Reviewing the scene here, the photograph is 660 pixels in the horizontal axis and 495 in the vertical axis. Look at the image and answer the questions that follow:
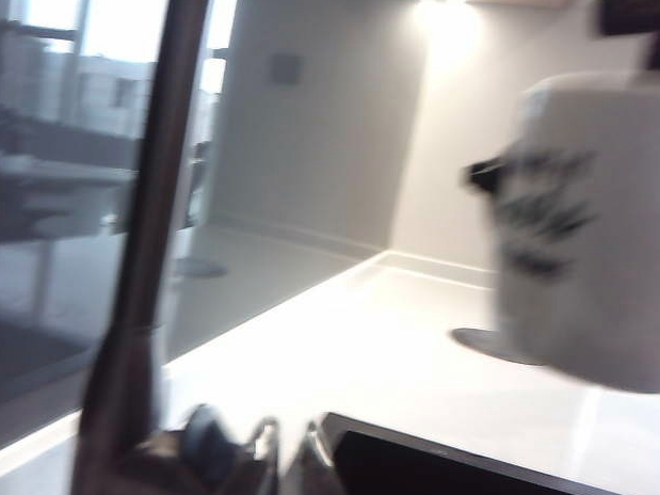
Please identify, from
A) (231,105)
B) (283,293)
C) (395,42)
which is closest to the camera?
(231,105)

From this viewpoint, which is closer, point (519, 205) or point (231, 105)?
point (519, 205)

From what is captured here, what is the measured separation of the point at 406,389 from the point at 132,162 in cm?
40.4

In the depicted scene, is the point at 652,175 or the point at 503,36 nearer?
the point at 652,175

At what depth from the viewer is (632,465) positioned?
0.478m

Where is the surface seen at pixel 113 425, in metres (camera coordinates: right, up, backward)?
(-0.098, -0.081, -0.223)

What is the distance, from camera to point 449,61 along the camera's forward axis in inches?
51.87

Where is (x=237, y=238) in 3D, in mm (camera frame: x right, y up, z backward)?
(-95, 9, -497)

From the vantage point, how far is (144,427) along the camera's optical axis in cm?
23.0

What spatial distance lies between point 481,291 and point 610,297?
122.7 centimetres

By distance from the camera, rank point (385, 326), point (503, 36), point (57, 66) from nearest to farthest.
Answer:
point (57, 66) < point (385, 326) < point (503, 36)

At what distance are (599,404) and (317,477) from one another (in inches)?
26.54

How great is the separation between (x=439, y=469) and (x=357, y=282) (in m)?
0.634

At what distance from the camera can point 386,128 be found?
1049 mm

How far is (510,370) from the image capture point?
708mm

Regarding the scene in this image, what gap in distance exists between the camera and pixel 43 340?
29.1cm

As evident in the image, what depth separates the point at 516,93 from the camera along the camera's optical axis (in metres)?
1.285

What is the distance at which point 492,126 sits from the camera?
1.309 meters

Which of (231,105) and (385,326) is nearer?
(231,105)

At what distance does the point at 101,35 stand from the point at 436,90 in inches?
46.75

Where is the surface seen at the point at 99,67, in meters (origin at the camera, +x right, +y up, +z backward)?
(-0.130, 0.102, -0.278)

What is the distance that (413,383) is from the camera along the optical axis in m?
0.599
